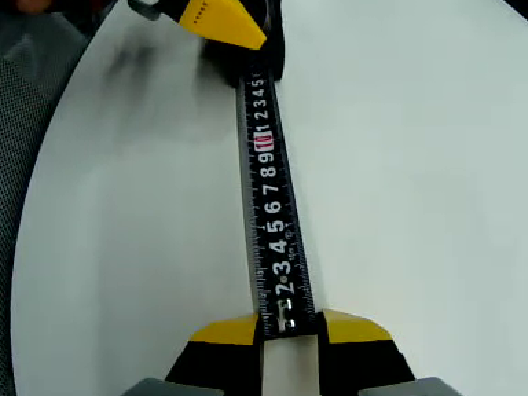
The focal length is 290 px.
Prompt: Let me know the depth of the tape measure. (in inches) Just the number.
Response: 4.8

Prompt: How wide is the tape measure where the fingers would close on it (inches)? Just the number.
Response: 0.9

